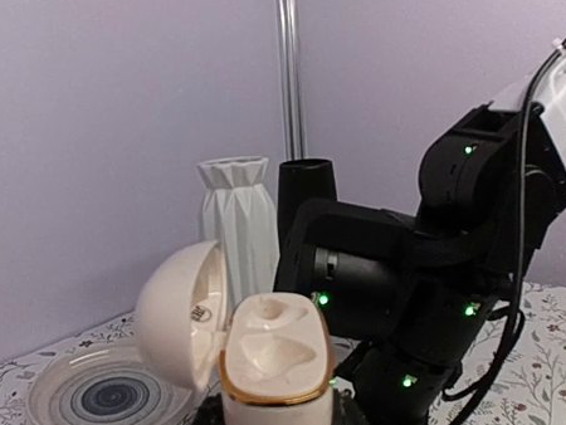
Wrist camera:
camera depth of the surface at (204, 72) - 28 inches
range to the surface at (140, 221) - 25 inches
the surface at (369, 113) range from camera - 32 inches
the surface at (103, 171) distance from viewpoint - 23 inches
